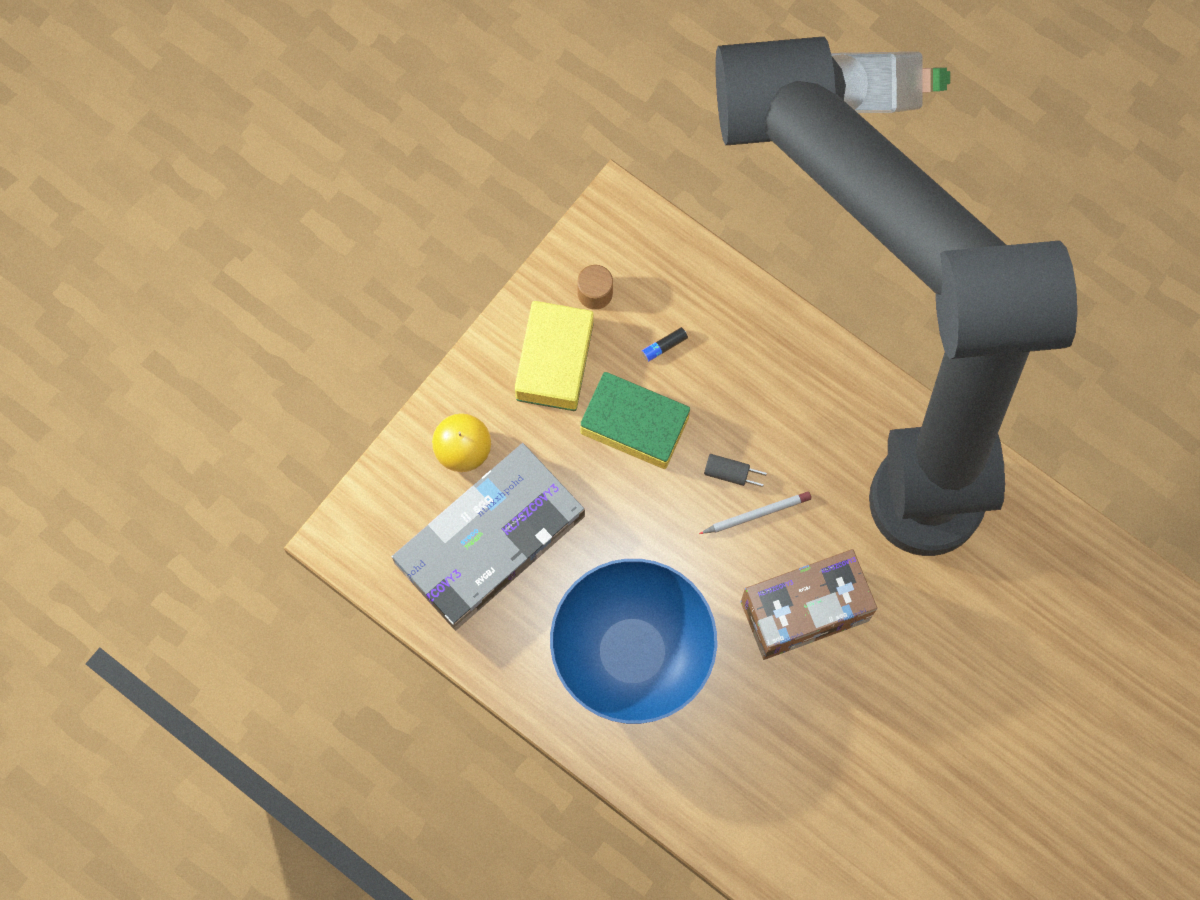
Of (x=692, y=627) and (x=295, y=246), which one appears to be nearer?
(x=692, y=627)

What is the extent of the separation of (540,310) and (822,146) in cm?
46.2

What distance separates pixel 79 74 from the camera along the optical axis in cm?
323.1

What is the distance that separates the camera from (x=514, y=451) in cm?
217.7

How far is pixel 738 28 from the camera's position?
3.257m

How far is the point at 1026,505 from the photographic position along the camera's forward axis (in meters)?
2.204

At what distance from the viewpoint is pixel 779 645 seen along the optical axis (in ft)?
6.886

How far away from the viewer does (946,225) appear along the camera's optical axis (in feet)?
5.804

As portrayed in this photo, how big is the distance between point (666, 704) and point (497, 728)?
0.883 m

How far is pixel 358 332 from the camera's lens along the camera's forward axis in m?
3.121

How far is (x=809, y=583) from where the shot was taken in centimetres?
210.7

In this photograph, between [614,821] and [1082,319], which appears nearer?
[614,821]

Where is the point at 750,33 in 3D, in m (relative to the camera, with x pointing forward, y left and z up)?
(3.255, -0.232, 0.642)

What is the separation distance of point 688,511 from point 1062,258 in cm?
59.7

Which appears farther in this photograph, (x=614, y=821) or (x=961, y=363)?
(x=614, y=821)

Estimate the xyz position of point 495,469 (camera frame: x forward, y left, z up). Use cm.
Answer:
(217.2, 10.8, -2.0)

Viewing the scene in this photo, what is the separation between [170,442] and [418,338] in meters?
0.392
